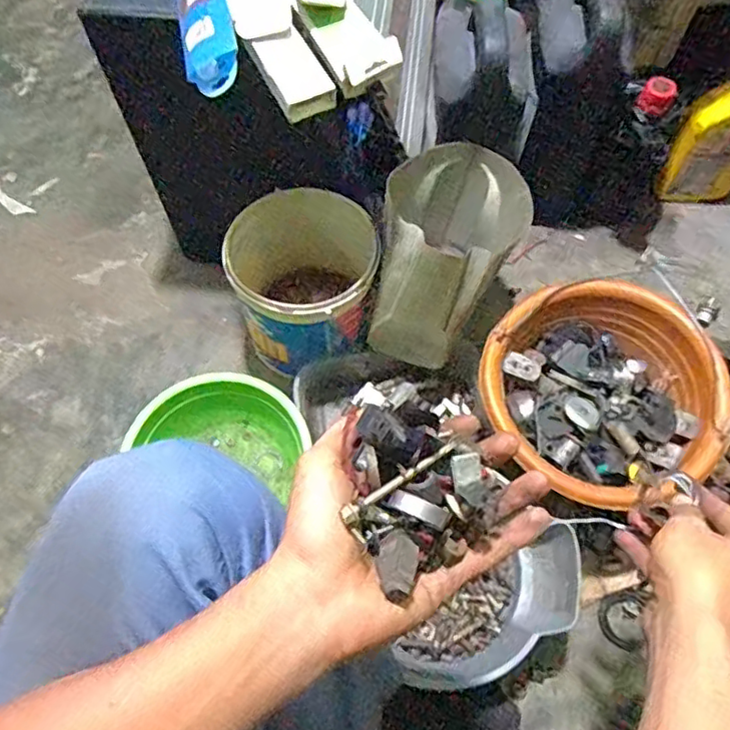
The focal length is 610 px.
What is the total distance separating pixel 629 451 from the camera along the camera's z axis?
65.5 centimetres

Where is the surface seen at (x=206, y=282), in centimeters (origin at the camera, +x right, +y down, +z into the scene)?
(-24.2, -12.5, 91.8)

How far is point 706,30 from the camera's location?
32.28 inches

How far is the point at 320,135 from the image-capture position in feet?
2.356

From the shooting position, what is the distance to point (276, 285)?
88.3 cm

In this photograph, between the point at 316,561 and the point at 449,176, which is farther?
the point at 449,176

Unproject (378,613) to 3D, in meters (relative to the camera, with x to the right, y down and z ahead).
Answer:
(0.006, 0.123, 0.301)

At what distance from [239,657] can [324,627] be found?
0.140ft

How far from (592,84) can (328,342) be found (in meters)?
0.469

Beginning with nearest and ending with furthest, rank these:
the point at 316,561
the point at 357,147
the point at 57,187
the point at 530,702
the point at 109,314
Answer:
1. the point at 316,561
2. the point at 530,702
3. the point at 357,147
4. the point at 109,314
5. the point at 57,187

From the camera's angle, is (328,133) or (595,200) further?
(595,200)

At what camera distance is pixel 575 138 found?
83.8 cm

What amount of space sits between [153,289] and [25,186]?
33.5 centimetres

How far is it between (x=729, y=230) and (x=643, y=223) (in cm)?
14.0

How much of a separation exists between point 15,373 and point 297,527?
0.722 m

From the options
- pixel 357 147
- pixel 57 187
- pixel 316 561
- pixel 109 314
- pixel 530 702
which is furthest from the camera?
pixel 57 187

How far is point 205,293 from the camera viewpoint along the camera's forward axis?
911 mm

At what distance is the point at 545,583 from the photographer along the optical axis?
0.685 m

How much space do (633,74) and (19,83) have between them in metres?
1.050

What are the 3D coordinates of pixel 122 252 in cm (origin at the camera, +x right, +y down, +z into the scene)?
(-38.9, -17.9, 95.8)

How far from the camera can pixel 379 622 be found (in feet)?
0.989

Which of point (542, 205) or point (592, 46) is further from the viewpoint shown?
point (542, 205)

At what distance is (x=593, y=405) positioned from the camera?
70.8 cm
